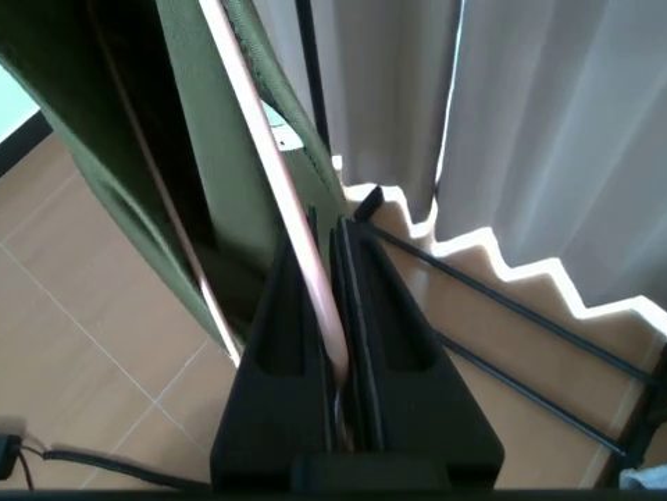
the surface at (181, 398) distance to camera - 108.8 cm
the surface at (582, 92) distance to camera - 67.5 cm
the surface at (574, 49) distance to camera - 63.4 cm
